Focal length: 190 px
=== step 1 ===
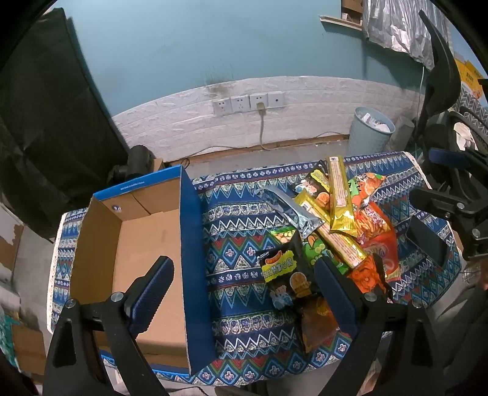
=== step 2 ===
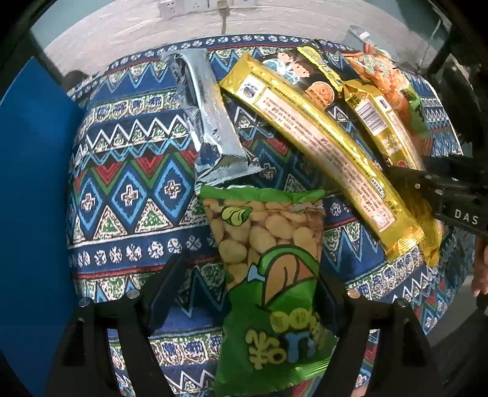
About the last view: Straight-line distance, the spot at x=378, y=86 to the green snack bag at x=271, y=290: 21.2cm.
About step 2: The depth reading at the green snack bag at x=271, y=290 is 7.9cm.
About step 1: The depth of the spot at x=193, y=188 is 34.0cm.
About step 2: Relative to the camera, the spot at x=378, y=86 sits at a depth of 12.6cm.
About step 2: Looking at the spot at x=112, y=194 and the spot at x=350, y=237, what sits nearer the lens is the spot at x=112, y=194.
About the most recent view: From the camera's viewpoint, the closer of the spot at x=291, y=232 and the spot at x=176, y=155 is the spot at x=291, y=232.
